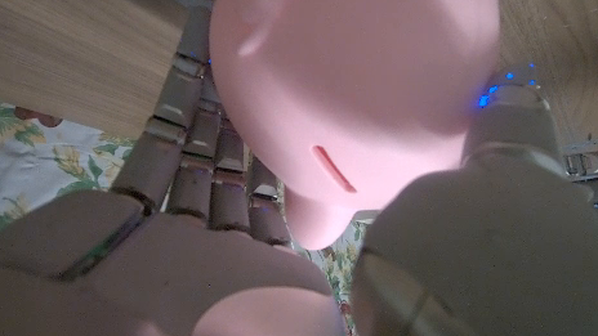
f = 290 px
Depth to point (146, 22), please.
roughly 21 centimeters
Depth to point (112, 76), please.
roughly 26 centimeters
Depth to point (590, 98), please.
roughly 32 centimeters
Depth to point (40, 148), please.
roughly 31 centimeters
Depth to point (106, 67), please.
roughly 25 centimeters
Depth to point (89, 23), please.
roughly 21 centimeters
